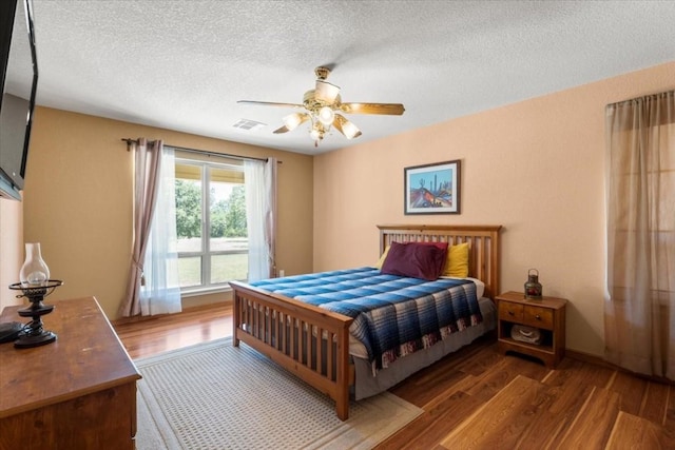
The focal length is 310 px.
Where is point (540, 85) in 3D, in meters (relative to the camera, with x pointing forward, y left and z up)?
(2.78, -1.81, 1.24)

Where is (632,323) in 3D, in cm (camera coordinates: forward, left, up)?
(242, -229, -76)

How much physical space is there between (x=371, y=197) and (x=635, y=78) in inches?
116

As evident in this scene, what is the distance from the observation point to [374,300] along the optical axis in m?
2.34

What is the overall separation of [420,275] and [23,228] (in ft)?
13.4

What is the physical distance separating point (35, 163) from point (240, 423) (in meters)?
3.43

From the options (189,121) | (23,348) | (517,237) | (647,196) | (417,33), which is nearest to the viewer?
(23,348)

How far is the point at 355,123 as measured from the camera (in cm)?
381

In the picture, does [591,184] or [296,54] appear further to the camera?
[591,184]

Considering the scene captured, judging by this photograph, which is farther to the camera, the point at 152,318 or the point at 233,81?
the point at 152,318

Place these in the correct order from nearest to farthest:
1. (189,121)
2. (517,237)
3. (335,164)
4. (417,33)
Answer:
(417,33) < (517,237) < (189,121) < (335,164)

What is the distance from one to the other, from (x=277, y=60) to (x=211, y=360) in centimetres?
256

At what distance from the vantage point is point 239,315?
3.04 m

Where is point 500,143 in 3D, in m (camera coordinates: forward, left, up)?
(3.29, -1.71, 0.85)

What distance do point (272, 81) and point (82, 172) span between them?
2531 mm

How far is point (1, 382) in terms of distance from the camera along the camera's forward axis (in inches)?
36.4

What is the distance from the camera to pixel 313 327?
7.29 feet

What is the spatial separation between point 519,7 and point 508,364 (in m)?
2.64

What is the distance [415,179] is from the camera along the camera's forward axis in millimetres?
4059

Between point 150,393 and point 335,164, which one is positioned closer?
point 150,393

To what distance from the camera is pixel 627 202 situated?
97.6 inches

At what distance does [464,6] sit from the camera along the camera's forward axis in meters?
1.77

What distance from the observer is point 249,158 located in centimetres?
478
